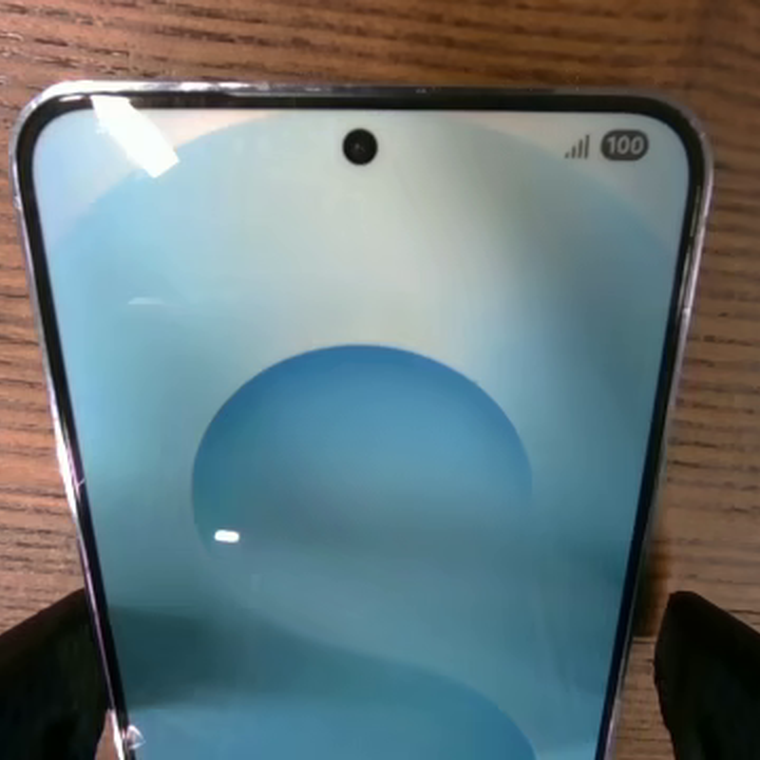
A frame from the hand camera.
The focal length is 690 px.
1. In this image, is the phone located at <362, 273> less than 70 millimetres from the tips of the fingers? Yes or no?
yes
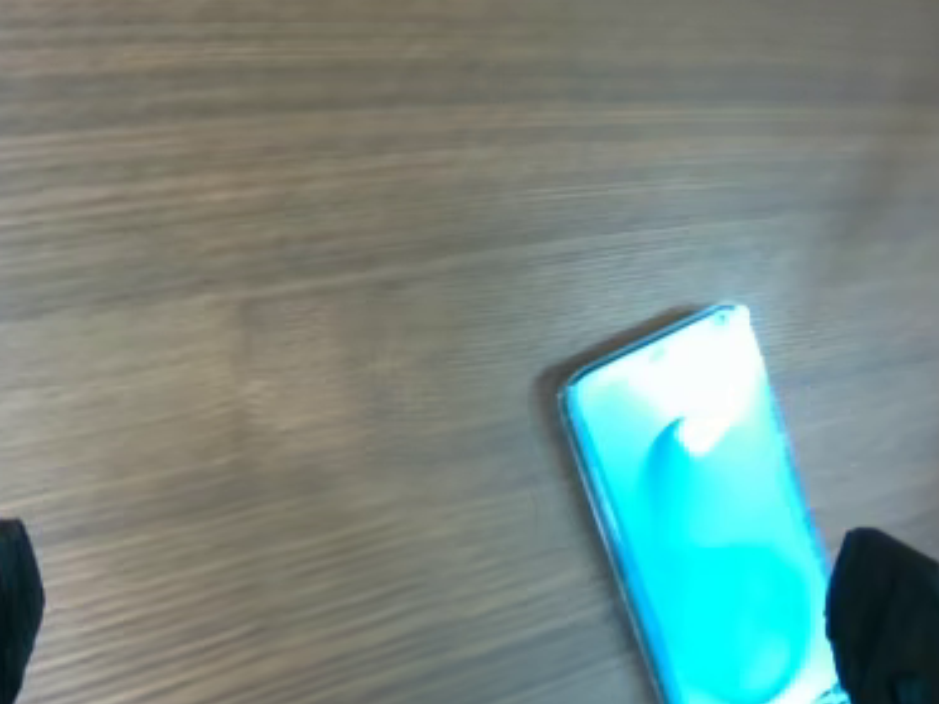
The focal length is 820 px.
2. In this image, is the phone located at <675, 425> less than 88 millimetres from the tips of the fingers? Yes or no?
no
